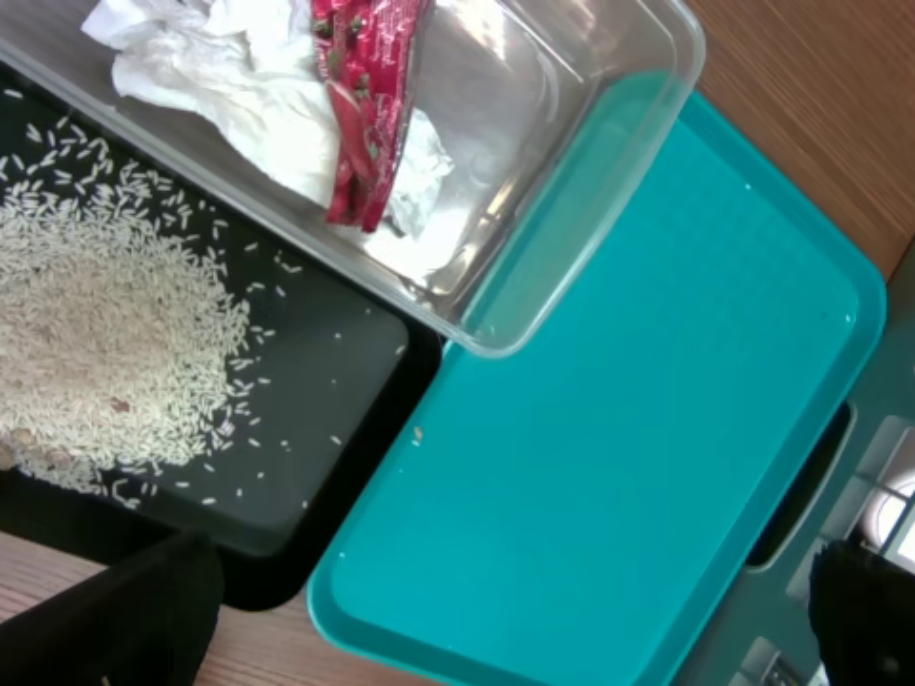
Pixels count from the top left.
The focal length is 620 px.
<question>sideways offset the red wrapper seen at <366, 29> vs gripper
Give it in cm.</question>
<answer>The sideways correction needed to align the end effector with the red wrapper seen at <366, 29> is 7.0 cm left.</answer>
<question>what depth is the red wrapper seen at <366, 29> at
Give it in cm.</question>
<answer>The distance from the camera to the red wrapper seen at <366, 29> comes out to 28.4 cm.</answer>
<question>Hand frame: the red wrapper seen at <366, 29>'s up/down offset from the tool axis (cm)?</question>
<answer>For the arm to point straight at the red wrapper seen at <366, 29>, its up/down shift in the gripper's own frame is 7.8 cm up.</answer>
